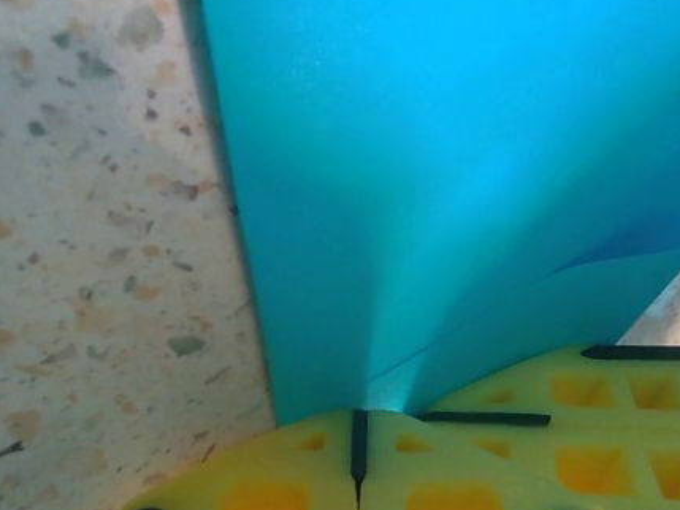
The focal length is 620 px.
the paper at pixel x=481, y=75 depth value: 7 cm.
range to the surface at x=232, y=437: 8 cm.
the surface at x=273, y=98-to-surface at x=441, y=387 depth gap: 4 cm.
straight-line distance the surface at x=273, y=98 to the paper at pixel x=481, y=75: 3 cm.
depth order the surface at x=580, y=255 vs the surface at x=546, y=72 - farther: The surface at x=580, y=255.
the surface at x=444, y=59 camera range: 7 cm.
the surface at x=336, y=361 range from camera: 9 cm.
